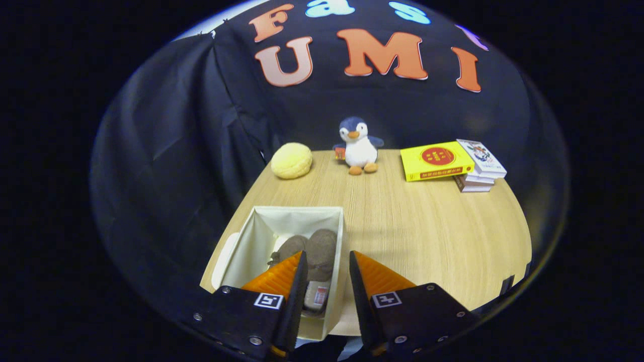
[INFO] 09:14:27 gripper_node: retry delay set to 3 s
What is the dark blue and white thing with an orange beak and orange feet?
It is a penguin plush toy.
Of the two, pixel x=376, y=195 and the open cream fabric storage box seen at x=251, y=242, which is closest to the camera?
In this photo, of pixel x=376, y=195 and the open cream fabric storage box seen at x=251, y=242, the one closer to the camera is the open cream fabric storage box seen at x=251, y=242.
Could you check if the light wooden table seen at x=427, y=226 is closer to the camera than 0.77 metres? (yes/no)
Yes.
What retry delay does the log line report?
The log line reports a retry delay of 3 s.
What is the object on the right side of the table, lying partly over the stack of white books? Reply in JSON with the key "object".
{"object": "yellow book"}
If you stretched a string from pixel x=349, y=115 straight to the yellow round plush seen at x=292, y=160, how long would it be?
Measured point to point, pixel x=349, y=115 and the yellow round plush seen at x=292, y=160 are 0.385 metres apart.
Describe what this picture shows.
A gripper with orange fingers reaches over a light wooden table holding an open cream box, soft toys and some books, with colourful letters on a dark backdrop behind.
